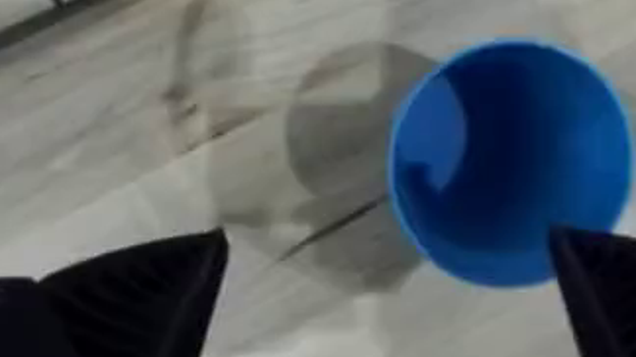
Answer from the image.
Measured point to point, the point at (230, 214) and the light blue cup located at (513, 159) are 12.3 cm apart.
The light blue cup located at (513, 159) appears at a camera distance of 28.9 cm.
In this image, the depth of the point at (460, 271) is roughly 21.8 cm.
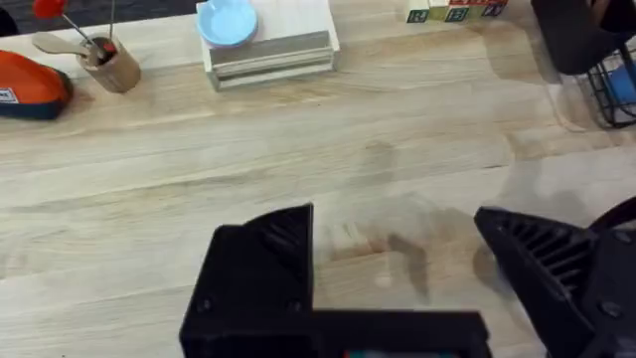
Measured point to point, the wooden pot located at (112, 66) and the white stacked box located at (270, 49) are 21.2 cm apart.
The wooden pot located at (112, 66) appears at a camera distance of 48.3 cm.
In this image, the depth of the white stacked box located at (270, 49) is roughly 50.6 cm.
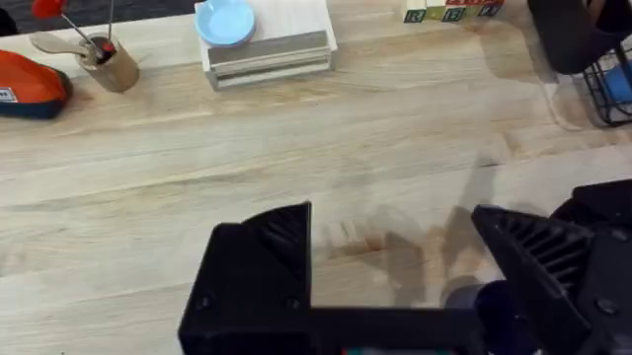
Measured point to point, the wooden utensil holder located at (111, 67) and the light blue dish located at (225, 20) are 16.7 cm apart.
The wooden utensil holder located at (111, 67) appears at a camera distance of 48.3 cm.
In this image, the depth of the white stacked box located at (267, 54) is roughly 50.9 cm.
